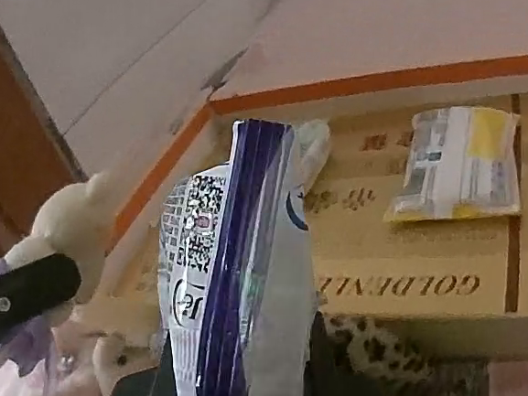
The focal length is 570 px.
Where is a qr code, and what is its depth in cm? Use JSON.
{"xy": [208, 192], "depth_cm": 9.0}
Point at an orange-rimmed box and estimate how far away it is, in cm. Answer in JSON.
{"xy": [508, 287], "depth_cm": 25.1}
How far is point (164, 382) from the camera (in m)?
0.09
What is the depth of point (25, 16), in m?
0.45
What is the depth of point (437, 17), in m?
0.55
